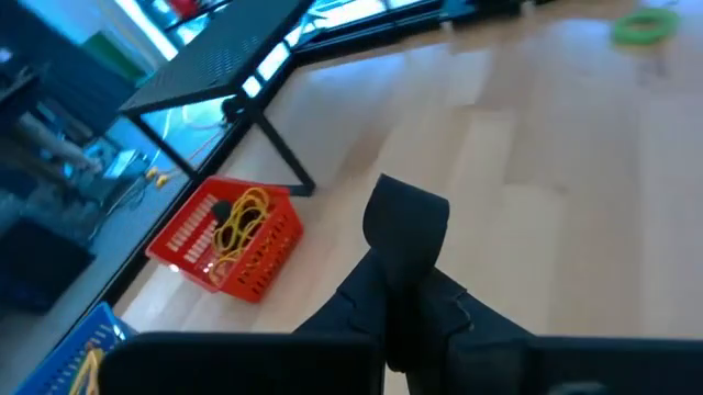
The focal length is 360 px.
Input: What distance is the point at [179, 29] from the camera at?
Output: 2501 mm
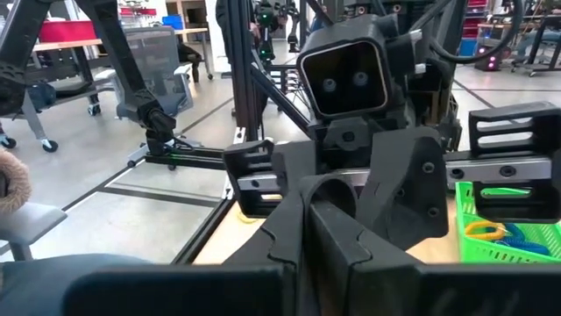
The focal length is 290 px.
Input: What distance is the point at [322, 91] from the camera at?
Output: 175 mm
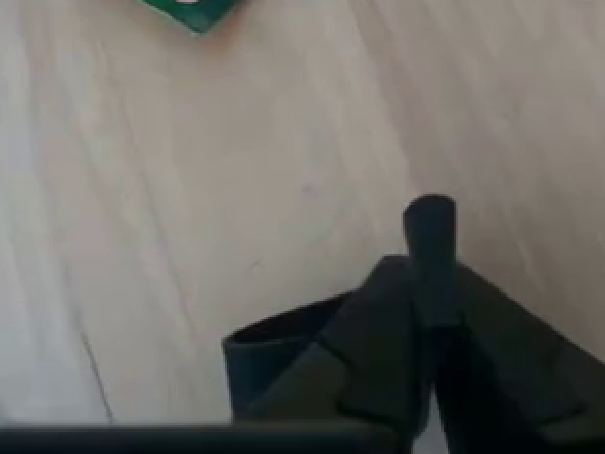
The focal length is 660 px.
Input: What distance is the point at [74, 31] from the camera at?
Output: 131 mm
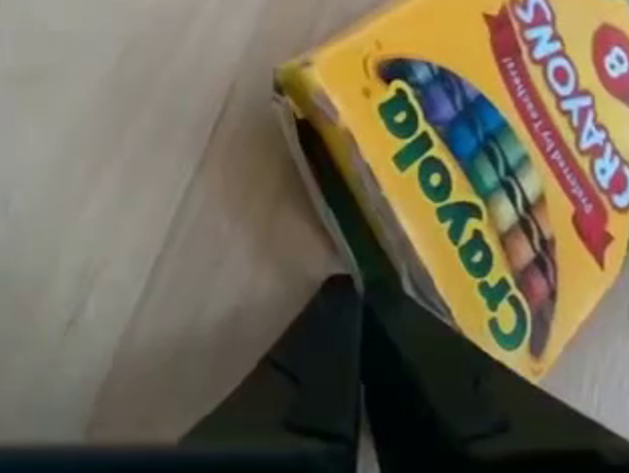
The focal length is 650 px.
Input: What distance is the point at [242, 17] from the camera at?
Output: 104 mm
